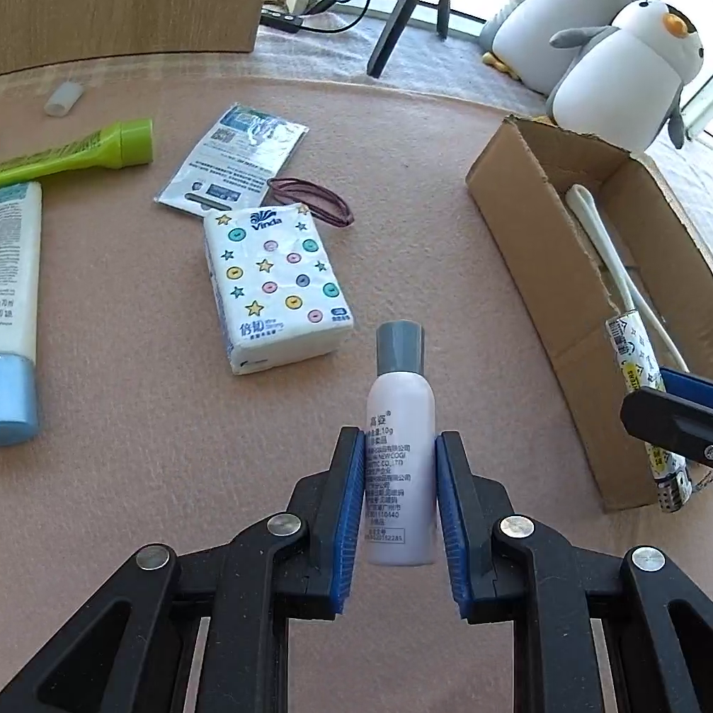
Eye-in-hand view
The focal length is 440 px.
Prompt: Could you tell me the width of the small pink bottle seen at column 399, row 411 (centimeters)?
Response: About 1.9 cm.

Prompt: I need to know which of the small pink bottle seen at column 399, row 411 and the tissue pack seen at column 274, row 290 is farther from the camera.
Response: The tissue pack lies farther out.

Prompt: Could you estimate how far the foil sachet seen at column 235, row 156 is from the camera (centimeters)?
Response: Estimated at 23.4 cm.

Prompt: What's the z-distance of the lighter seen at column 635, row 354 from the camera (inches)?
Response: I'd say 5.9 in.

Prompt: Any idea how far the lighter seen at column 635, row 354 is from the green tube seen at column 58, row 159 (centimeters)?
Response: Somewhere around 29.5 cm.

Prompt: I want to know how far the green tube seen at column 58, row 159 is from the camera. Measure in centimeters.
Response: Around 17.1 cm.

